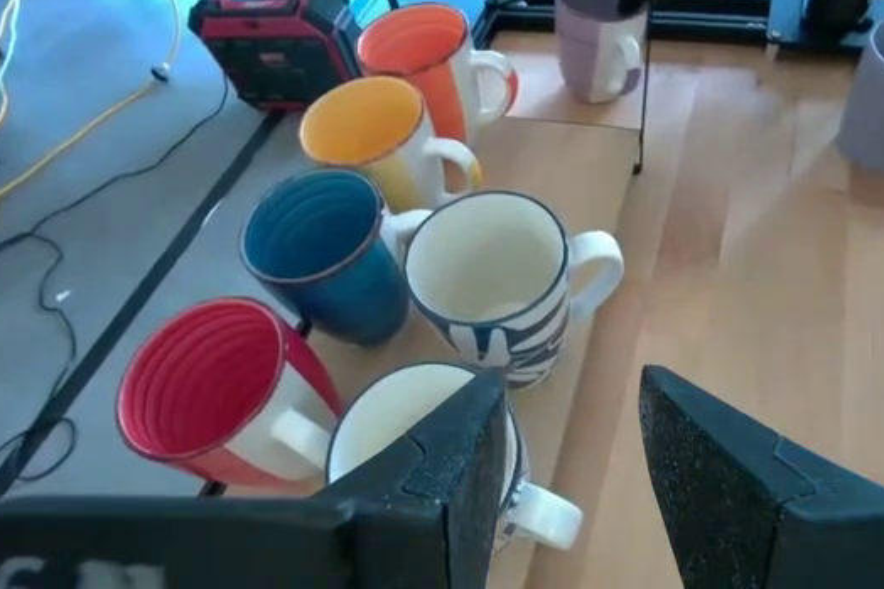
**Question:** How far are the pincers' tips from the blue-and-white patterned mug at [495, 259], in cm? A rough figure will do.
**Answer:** 19cm

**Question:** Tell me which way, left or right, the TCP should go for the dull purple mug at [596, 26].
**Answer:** Right

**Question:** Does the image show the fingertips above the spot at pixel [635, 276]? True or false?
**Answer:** False

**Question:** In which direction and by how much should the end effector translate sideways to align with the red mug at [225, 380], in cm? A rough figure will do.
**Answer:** 18cm left

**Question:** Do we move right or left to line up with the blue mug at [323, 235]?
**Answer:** Left

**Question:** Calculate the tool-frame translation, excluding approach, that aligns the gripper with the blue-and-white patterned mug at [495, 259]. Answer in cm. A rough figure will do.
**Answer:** 3cm left / 3cm down

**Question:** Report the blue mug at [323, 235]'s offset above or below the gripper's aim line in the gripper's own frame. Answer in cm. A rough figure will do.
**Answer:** 3cm down

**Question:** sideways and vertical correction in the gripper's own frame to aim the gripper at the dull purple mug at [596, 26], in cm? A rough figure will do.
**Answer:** 5cm right / 11cm up

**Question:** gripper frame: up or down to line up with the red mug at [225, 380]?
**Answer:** Down

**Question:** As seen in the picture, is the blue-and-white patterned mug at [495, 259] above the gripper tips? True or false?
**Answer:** True

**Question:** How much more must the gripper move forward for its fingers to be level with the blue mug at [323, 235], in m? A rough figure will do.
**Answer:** 0.25m

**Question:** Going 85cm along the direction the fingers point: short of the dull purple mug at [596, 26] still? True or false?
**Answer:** False

